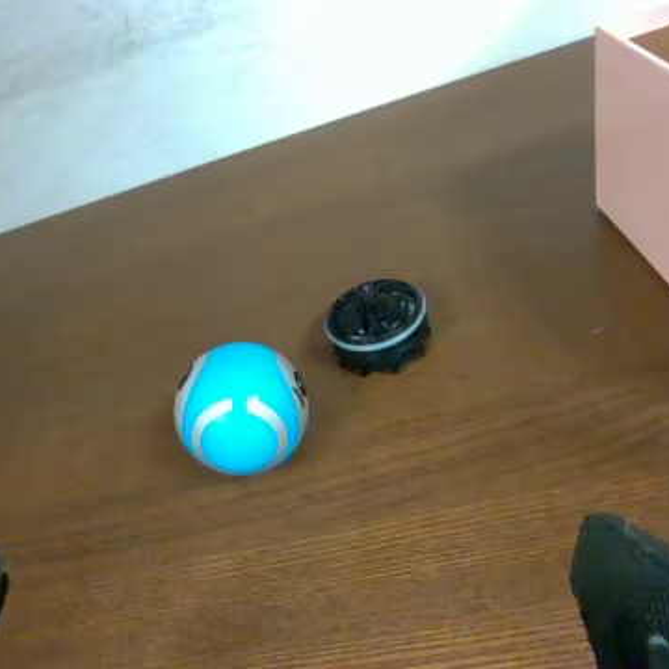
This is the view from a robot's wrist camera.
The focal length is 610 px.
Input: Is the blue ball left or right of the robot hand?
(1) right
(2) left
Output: 2
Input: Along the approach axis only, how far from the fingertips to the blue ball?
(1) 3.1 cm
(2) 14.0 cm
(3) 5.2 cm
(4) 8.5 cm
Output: 2
